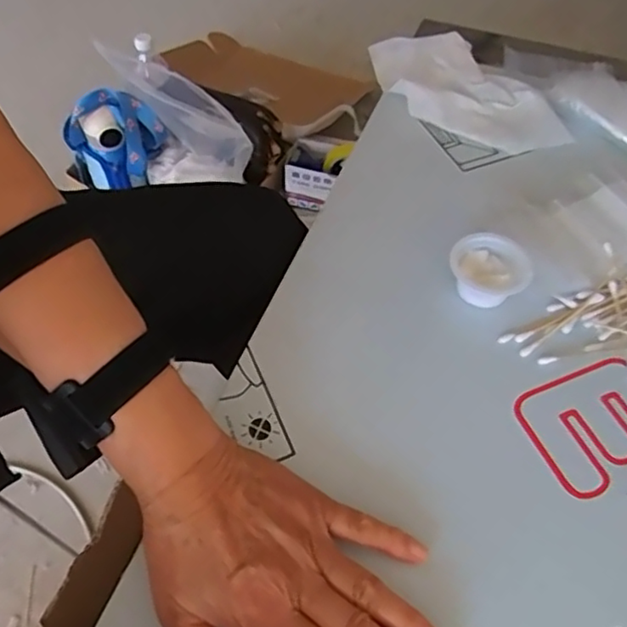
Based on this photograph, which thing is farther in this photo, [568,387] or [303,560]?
[568,387]

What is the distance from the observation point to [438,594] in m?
0.322

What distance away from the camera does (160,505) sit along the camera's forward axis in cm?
30.3

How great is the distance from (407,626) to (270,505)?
88 millimetres

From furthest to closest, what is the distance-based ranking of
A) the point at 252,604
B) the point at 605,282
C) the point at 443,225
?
the point at 443,225
the point at 605,282
the point at 252,604

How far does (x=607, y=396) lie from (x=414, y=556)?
0.165 metres

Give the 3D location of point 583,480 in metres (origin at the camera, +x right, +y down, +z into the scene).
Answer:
(0.157, 0.096, 0.353)

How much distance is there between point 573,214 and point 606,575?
0.257 metres

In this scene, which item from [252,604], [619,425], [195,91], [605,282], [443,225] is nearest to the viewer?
[252,604]

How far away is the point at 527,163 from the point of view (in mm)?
491

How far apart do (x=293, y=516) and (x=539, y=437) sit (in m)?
0.162

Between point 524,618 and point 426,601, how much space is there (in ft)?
0.165

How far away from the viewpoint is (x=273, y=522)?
1.017 feet

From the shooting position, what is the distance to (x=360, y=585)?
30.2 cm

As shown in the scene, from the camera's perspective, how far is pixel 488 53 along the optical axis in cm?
59.3

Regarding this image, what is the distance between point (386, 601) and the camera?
0.300 m

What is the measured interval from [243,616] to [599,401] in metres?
0.251

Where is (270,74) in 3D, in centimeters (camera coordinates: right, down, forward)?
(-9.7, -53.9, 130.5)

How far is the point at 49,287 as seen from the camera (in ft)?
0.938

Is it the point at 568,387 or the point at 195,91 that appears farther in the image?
the point at 195,91

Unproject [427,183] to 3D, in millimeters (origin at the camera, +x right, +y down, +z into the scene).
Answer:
(98, -113, 507)

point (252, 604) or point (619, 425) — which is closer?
point (252, 604)

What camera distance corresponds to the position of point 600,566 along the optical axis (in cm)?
32.5
